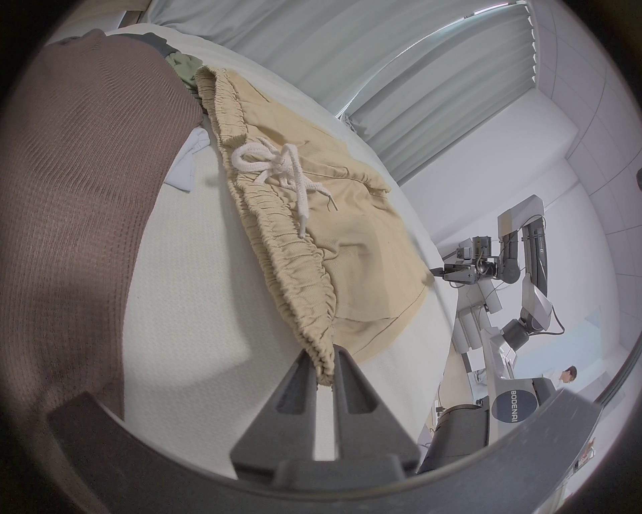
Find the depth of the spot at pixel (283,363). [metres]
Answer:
It's 0.087 metres away.
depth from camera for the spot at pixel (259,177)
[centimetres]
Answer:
12.3 centimetres.
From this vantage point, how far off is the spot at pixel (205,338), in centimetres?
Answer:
I'd estimate 6.8 centimetres.
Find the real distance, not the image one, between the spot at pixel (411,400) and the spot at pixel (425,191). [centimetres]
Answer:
Straight line: 232.0 centimetres.
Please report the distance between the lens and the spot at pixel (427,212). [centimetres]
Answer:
Roughly 189.8 centimetres.
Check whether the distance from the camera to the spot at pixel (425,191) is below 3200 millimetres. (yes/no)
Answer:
Yes.
